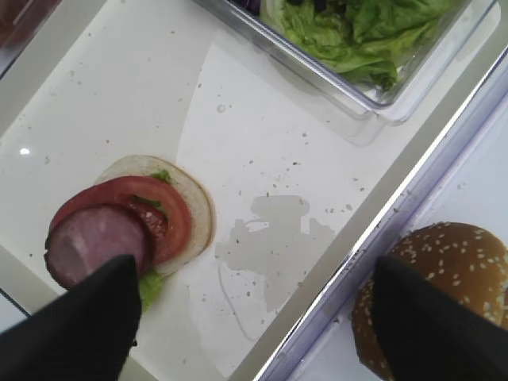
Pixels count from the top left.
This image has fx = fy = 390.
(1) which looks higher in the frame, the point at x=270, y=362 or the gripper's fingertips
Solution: The gripper's fingertips
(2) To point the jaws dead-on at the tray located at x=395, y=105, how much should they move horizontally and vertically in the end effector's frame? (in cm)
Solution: right 7.6, then up 3.4
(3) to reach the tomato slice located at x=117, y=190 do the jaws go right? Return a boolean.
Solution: False
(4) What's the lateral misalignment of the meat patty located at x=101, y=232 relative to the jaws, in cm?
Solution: left 9.0
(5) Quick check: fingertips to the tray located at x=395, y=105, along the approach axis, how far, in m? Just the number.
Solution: 0.112
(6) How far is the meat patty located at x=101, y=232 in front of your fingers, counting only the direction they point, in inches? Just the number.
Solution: 4.0
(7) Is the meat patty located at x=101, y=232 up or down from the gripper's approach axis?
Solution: down
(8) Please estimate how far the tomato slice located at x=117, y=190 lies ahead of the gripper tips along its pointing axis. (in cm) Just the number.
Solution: 12.5
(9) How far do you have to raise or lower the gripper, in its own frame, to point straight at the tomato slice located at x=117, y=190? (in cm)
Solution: down 2.2
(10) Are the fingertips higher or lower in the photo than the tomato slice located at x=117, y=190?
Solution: Lower
